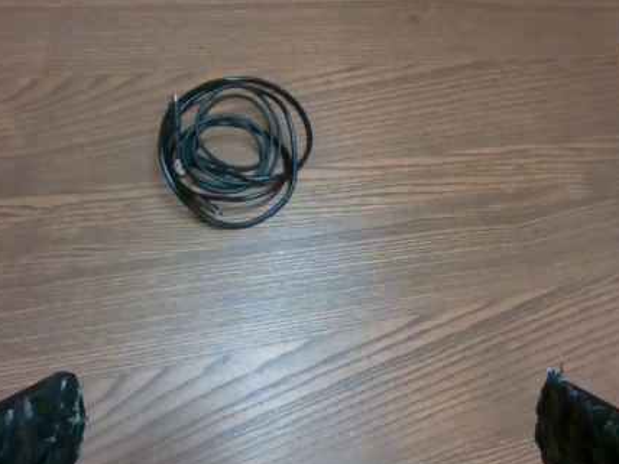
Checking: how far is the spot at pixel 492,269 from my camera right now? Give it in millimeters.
about 459 mm
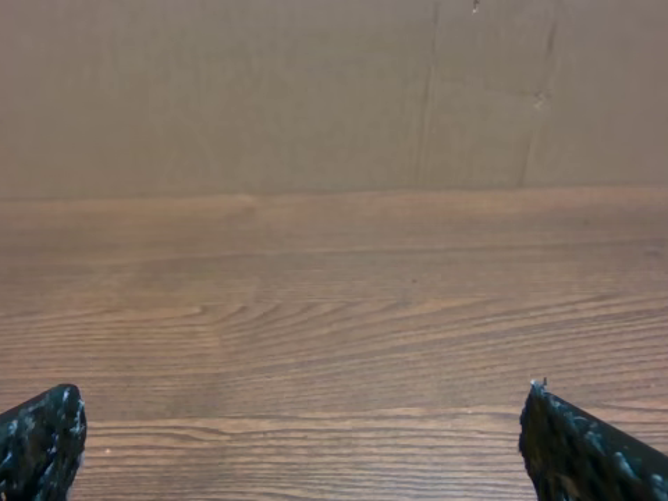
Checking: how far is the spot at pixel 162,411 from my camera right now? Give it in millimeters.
about 299 mm
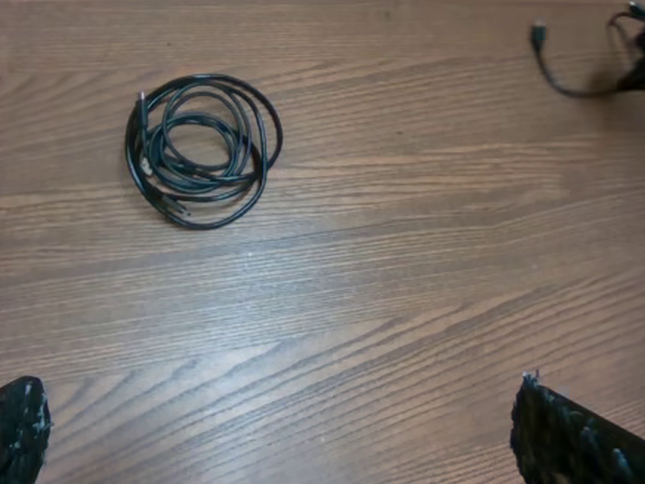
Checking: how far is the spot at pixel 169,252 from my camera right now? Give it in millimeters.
about 399 mm
